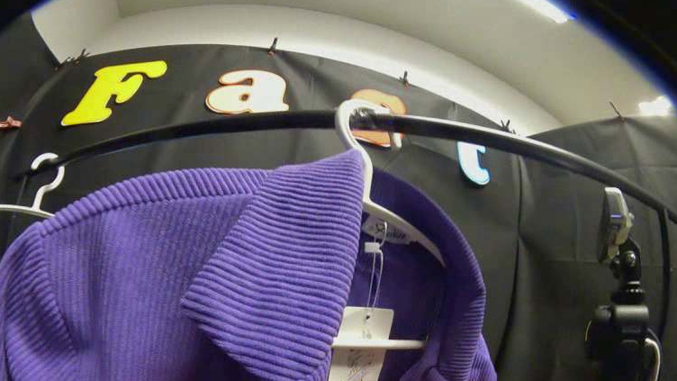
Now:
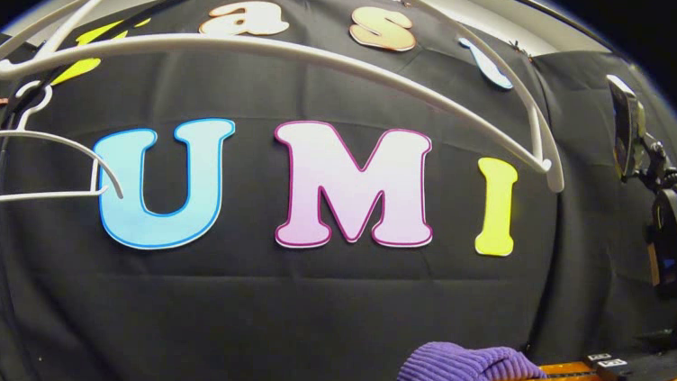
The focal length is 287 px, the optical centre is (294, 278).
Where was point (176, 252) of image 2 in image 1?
hidden
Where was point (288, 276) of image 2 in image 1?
hidden
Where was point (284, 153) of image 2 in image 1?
hidden
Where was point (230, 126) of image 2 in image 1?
hidden
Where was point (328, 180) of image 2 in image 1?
hidden
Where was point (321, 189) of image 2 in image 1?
hidden
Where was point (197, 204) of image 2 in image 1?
hidden
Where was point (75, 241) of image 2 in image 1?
hidden
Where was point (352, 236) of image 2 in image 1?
hidden
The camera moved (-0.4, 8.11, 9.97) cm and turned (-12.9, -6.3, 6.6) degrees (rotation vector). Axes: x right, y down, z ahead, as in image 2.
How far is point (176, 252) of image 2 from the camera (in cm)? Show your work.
Same point in image 1: hidden, so can't triangulate
Estimated depth: about 53.2 cm
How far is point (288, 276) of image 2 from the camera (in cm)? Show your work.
Same point in image 1: hidden, so can't triangulate
Estimated depth: about 55.6 cm
